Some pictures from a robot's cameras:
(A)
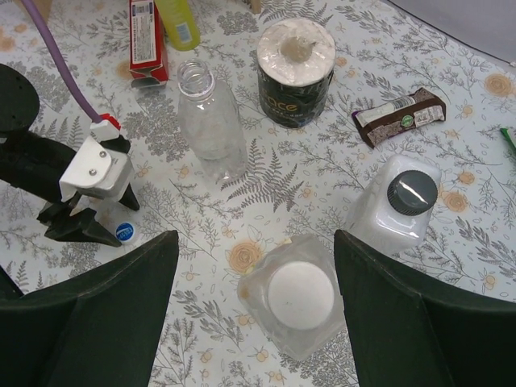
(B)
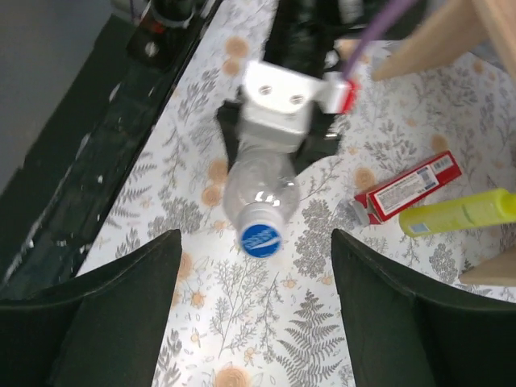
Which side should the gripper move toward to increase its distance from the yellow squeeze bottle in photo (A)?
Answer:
right
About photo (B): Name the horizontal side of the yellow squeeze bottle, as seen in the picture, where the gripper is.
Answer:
left
